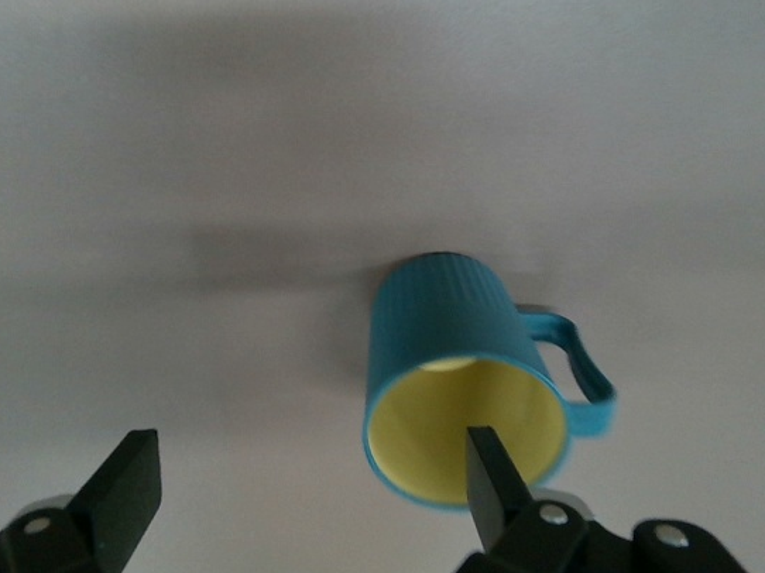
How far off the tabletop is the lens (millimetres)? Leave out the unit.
262
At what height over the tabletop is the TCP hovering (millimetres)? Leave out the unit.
135
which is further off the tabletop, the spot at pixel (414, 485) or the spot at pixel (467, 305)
spot at pixel (414, 485)
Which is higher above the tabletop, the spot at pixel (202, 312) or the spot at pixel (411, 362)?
spot at pixel (411, 362)
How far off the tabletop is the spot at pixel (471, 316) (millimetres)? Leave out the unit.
65
